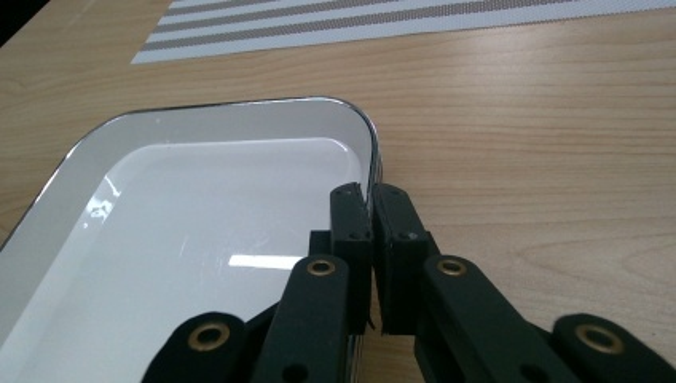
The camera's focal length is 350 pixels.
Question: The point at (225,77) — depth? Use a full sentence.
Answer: Judging by eye, the point at (225,77) is 225 mm from the camera.

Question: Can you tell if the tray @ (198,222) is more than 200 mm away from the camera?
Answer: nope

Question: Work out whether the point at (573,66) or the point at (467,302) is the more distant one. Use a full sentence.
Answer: Of the point at (573,66) and the point at (467,302), the one with the larger depth is the point at (573,66).

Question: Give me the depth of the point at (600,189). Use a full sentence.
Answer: From where the picture was taken, the point at (600,189) is about 129 mm away.

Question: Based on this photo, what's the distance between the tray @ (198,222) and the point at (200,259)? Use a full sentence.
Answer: The vector from the tray @ (198,222) to the point at (200,259) has a length of 21 mm.

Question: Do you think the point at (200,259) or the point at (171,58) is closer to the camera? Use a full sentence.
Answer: Between the point at (200,259) and the point at (171,58), the one more in the foreground is the point at (200,259).

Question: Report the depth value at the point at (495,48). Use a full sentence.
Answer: The z-distance from the camera to the point at (495,48) is 181 mm.

